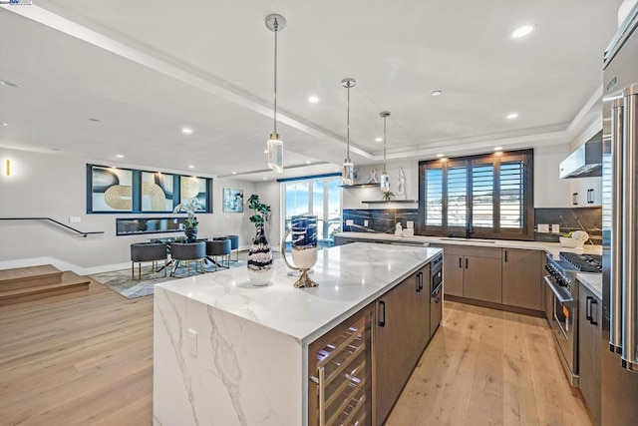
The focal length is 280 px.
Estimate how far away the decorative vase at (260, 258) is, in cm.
160.6
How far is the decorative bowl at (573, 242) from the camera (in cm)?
347.4
